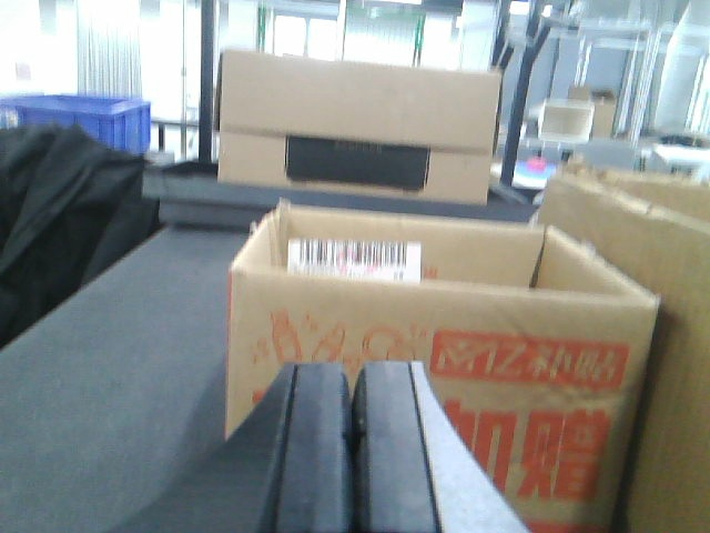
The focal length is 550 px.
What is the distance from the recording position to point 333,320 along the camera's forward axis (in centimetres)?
26.8

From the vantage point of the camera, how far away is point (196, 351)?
1.685ft

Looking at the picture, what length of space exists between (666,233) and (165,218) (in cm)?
77.7

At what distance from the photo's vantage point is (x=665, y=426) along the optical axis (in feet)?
0.867

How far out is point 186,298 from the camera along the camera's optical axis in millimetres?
640

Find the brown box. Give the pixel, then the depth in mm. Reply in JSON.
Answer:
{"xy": [665, 368], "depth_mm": 268}

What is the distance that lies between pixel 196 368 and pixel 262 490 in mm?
440

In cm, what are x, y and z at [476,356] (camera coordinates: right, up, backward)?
(6.5, -5.6, -26.7)

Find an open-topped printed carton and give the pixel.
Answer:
[444,389]

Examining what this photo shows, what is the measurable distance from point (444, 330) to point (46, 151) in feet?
2.879

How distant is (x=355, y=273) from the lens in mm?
379

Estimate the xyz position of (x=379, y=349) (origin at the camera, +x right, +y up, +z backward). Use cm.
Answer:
(1.8, -5.3, -27.1)

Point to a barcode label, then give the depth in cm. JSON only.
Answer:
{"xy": [356, 259], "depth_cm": 38.1}

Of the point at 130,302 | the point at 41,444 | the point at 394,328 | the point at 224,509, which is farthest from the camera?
the point at 130,302

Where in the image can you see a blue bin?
[77,116]

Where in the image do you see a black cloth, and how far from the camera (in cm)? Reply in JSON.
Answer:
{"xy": [56, 222], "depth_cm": 88.4}

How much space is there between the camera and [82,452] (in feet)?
1.200

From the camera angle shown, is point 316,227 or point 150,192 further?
point 150,192

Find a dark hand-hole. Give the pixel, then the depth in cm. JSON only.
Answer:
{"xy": [356, 163], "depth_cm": 93.6}

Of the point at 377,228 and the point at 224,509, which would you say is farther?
the point at 377,228

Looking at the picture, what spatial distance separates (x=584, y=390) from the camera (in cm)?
27.0

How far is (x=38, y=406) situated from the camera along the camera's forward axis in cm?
41.0

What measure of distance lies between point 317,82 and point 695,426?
2.438 feet
